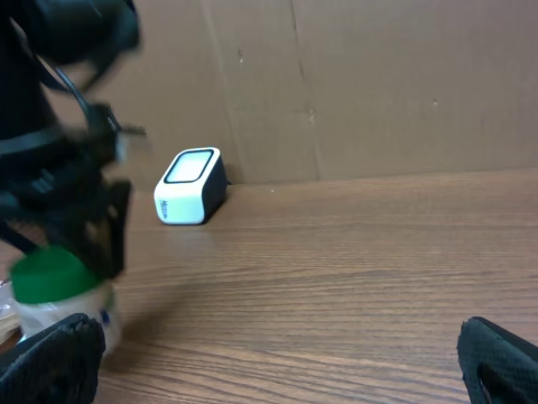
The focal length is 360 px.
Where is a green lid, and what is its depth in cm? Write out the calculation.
Position in the image: (52, 278)
Endpoints: (11, 286), (84, 265)
Size in pixels = √((84 − 11)² + (286 − 265)²) = 76 px
Real size ≈ 5.4 cm
Depth = focal length × real size ÷ size in pixels = 360 × 5.4 ÷ 76 = 25.6 cm
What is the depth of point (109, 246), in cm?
27.8
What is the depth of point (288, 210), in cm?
56.9
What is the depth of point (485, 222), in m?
0.442
